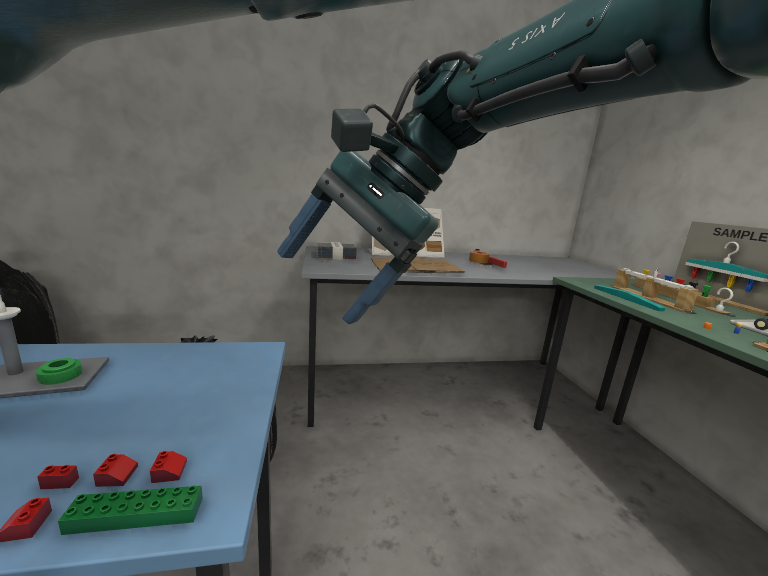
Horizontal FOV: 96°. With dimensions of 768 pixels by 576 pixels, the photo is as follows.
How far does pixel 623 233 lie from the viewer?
1935 mm

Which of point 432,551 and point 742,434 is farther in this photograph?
point 742,434

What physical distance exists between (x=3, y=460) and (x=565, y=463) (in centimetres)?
182.1

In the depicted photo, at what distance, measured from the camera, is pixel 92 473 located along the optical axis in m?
0.43

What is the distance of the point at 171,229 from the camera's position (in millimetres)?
1863

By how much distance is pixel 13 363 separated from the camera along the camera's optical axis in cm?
60.0

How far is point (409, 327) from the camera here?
2292mm

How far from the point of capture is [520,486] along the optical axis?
1.42m

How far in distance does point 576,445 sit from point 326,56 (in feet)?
7.61

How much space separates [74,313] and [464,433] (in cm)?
219.0

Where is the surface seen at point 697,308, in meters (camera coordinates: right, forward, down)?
(1.149, 1.261, 0.075)

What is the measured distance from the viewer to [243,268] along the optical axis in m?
1.99

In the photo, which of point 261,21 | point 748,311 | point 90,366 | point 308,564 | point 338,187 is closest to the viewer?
point 338,187

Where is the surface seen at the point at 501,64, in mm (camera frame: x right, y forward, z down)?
(74, 215, -140)

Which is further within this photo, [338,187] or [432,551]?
[432,551]

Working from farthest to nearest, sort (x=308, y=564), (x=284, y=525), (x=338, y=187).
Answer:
1. (x=284, y=525)
2. (x=308, y=564)
3. (x=338, y=187)

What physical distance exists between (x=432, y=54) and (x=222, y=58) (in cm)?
107.3

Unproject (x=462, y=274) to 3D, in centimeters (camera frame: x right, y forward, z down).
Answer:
(36.5, 160.0, -6.3)

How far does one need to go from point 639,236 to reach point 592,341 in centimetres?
67.9

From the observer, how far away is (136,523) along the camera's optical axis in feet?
1.22

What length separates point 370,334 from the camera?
2255mm

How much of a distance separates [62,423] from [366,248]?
167.6 centimetres

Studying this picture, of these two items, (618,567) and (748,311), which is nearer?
(618,567)
